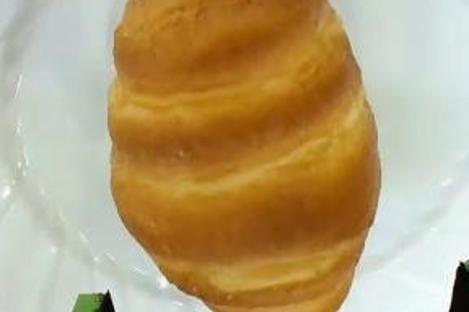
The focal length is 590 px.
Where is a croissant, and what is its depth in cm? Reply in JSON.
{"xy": [243, 124], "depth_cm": 12.8}
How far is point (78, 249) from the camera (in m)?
0.188
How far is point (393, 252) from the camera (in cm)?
20.2
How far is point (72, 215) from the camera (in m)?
0.180
